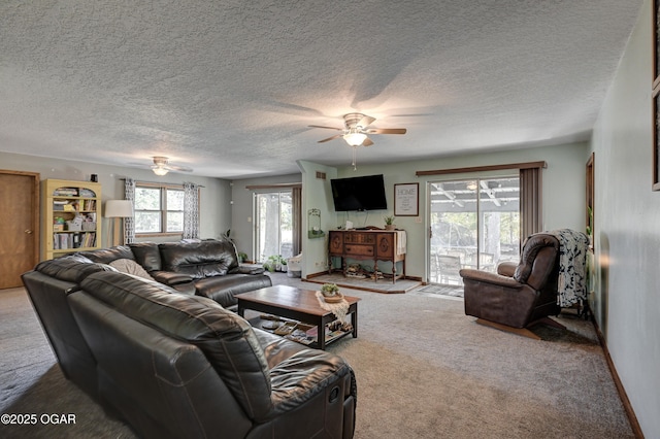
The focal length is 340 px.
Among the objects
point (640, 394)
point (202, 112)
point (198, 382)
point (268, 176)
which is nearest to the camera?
point (198, 382)

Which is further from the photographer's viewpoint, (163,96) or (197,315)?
(163,96)

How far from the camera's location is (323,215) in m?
7.02

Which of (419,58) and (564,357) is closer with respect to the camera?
(419,58)

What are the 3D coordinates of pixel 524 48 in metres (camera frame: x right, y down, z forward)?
(1.27, -1.12, 2.20)

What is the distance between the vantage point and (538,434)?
1.92m

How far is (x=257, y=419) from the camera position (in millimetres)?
1257

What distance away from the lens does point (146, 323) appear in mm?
1261

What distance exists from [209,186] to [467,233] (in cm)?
646

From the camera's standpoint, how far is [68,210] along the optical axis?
6051 mm

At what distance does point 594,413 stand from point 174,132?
4.87 metres

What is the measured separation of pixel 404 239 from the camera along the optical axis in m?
6.54

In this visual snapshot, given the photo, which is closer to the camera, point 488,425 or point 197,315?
point 197,315

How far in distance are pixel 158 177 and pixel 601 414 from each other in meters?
8.29

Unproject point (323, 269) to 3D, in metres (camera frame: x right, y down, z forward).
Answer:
(-0.14, 1.05, 7.08)

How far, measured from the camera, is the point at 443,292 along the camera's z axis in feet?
18.4

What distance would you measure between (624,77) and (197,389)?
10.2 ft

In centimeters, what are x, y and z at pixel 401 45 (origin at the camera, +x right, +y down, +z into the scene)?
(45, -110, 213)

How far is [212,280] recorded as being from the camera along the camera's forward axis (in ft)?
13.5

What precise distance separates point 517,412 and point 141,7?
3.21 m

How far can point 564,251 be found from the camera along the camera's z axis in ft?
11.4

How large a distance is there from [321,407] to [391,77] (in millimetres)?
2295

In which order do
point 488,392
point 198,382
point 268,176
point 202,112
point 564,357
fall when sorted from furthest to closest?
1. point 268,176
2. point 202,112
3. point 564,357
4. point 488,392
5. point 198,382
